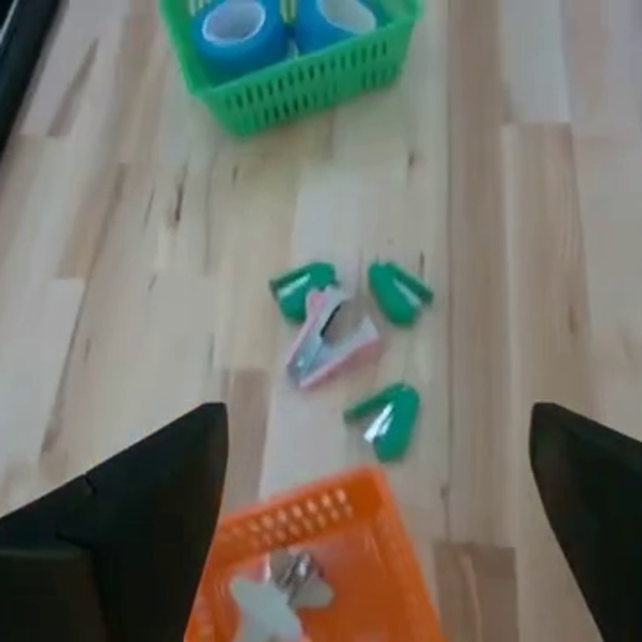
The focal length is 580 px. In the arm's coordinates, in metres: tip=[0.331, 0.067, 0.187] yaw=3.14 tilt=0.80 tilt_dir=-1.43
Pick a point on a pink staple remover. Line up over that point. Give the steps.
Pink staple remover: pixel (320, 357)
Spot straight below the gripper: (413, 533)
Error right in the image ≈ -0.044 m
Error up in the image ≈ 0.092 m
Image right, in the arm's axes = (cos(yaw), sin(yaw)) = (cos(3.14), sin(3.14)) = (-1.000, 0.002)
Image up, in the arm's axes = (-sin(yaw), cos(yaw)) = (-0.002, -1.000)
Move = error right × image right + error up × image up = -0.044 × (-1.000, 0.002) + 0.092 × (-0.002, -1.000) = (0.044, -0.092) m
New position = tip + move = (0.331, 0.067) + (0.044, -0.092) = (0.375, -0.025) m
Distance to move = √(0.044² + (-0.092)²) = 0.102 m
Already lined up (within 0.02 m)? 0.102 ≥ 0.02, so no
